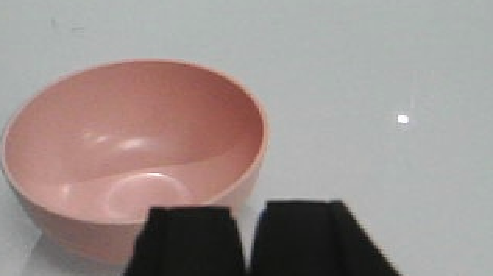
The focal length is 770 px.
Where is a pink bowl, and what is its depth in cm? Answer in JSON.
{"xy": [136, 153], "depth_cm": 44.1}
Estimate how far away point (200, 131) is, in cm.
44.0
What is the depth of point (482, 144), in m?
0.47
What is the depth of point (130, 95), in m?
0.44
